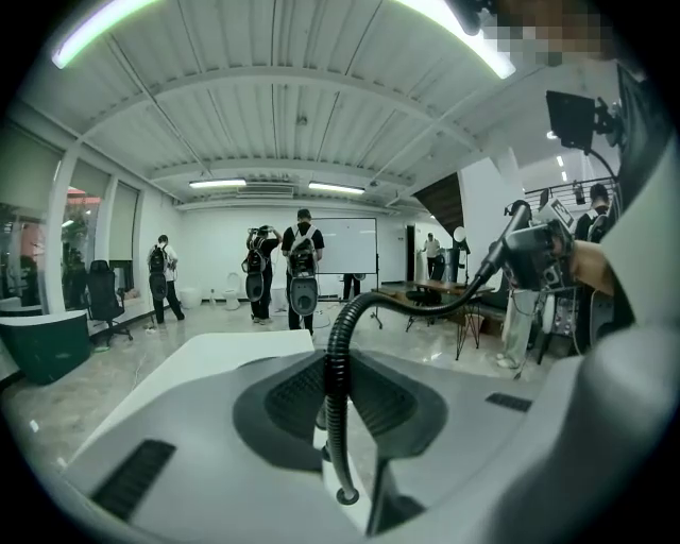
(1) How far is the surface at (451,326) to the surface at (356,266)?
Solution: About 1.78m.
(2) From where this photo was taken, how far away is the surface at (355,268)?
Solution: About 2.46m.
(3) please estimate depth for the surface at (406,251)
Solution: About 4.82m.
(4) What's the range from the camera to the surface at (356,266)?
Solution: About 2.46m.
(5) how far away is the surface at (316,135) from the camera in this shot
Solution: About 1.90m.
